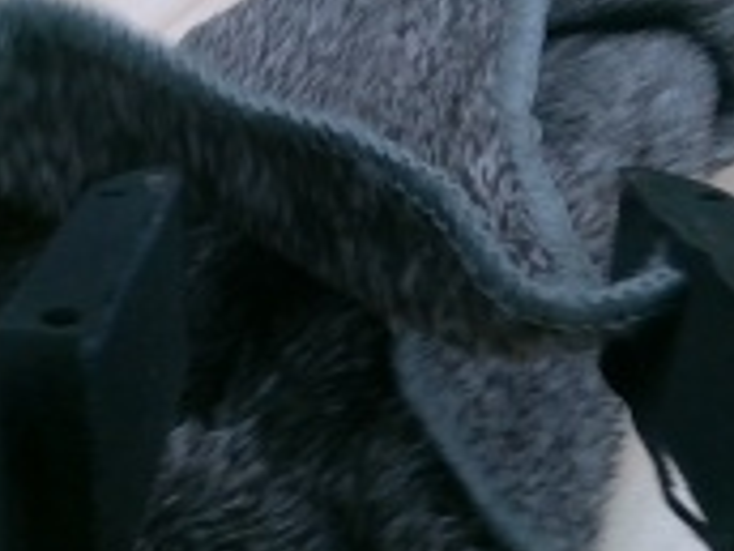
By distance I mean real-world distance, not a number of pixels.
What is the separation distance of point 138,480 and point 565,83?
112 millimetres

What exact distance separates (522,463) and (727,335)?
0.065 m

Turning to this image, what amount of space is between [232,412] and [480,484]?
4.1 centimetres

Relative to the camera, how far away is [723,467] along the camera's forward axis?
0.083 m

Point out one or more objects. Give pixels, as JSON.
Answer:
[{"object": "grey towel", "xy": [445, 44]}]

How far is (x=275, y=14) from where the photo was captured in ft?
0.577

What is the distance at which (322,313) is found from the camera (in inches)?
6.19

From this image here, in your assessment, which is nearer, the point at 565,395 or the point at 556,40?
the point at 565,395

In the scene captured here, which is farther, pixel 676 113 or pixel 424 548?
pixel 676 113

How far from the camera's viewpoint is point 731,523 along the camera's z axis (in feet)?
0.268

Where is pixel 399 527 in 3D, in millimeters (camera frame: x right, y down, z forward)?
(5, 38, 146)

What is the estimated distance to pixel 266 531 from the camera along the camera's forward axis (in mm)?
140

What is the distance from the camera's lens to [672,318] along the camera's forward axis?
3.59 inches

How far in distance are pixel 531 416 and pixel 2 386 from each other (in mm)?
93

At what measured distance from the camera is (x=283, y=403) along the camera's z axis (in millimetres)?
156

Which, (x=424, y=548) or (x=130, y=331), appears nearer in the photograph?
(x=130, y=331)

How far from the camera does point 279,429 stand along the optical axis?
0.494 feet

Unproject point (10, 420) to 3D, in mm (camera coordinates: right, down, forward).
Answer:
(-27, 11, 70)
